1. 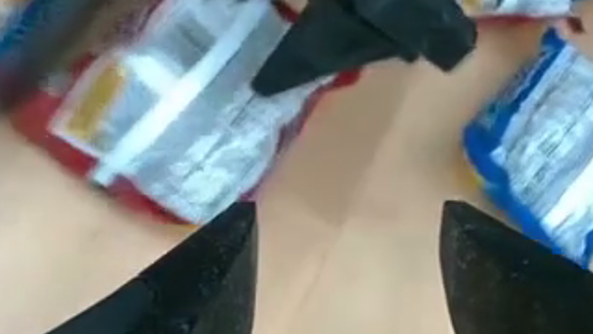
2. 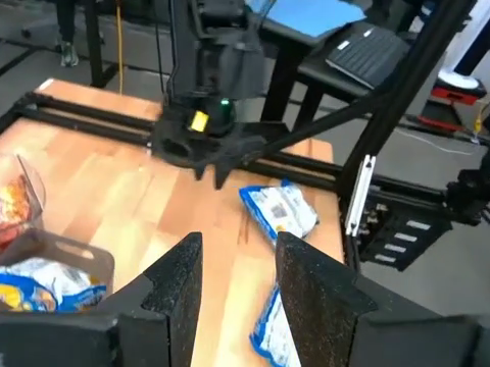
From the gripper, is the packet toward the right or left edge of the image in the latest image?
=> left
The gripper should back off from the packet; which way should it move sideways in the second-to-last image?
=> left
